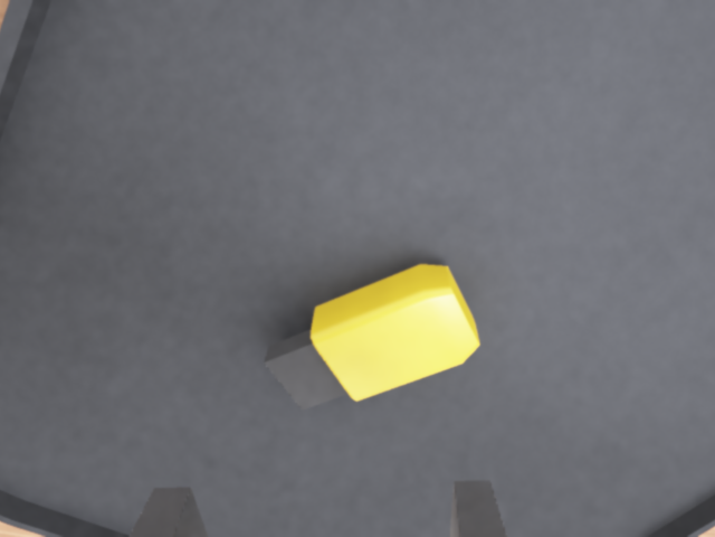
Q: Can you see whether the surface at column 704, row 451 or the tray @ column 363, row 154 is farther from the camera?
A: The surface at column 704, row 451
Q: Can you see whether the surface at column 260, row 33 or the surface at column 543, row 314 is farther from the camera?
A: The surface at column 543, row 314
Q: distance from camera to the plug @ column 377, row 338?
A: 0.134 metres
